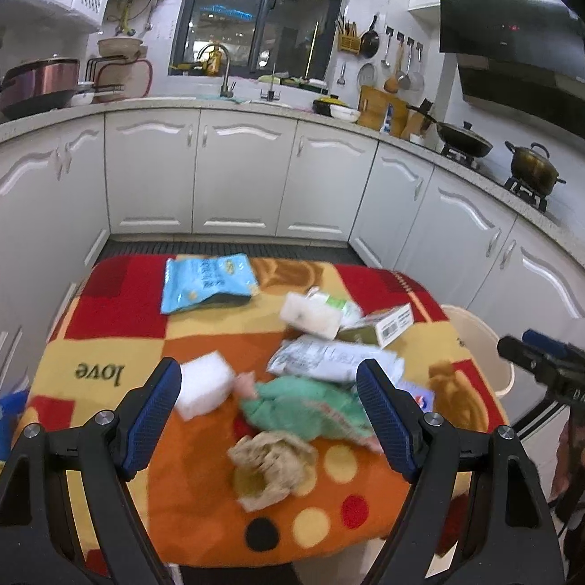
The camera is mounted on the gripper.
Reading the image line by line, starting at the top like a page of text, which of the white foam block at (x=208, y=376) or the blue packet at (x=226, y=279) comes earlier? Answer: The blue packet.
If a depth map placed the blue packet at (x=226, y=279) at the distance where the white foam block at (x=208, y=376) really is, would the mapped distance for the blue packet at (x=226, y=279) be too high or too low? Answer: Too low.
